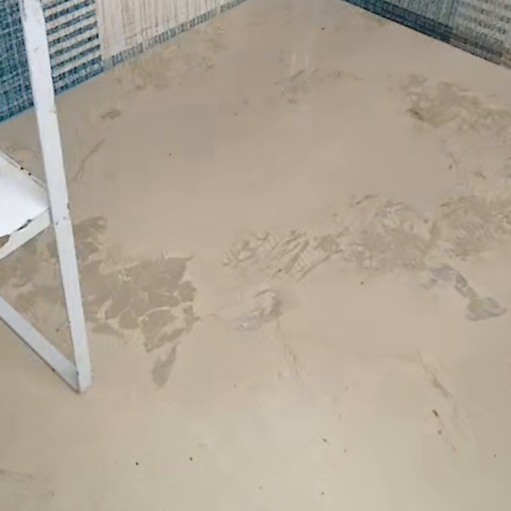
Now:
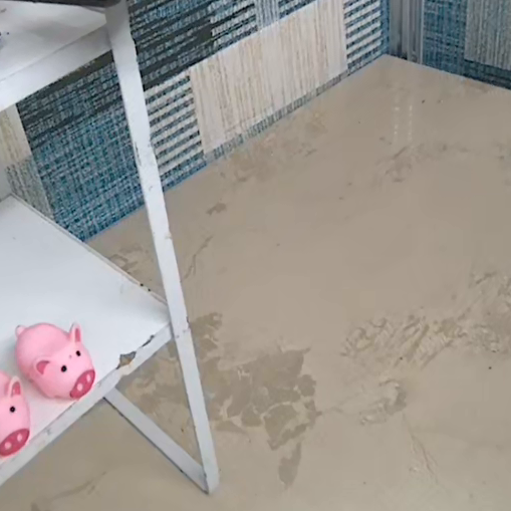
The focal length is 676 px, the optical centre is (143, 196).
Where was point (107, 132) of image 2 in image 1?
[0, 21]
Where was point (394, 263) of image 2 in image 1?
[281, 180]
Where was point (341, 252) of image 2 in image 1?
[232, 166]
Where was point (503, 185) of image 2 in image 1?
[390, 114]
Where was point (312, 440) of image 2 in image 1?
[188, 344]
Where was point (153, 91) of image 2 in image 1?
out of view
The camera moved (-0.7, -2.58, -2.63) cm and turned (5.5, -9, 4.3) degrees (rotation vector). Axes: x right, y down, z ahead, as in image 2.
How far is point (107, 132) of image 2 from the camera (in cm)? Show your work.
In image 1: (0, 21)
Lens distortion: small, but non-square pixels can throw off triangulation
Depth ≈ 75.2 cm
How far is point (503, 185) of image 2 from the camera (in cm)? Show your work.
In image 1: (390, 114)
Lens distortion: small, but non-square pixels can throw off triangulation
Depth ≈ 67.7 cm
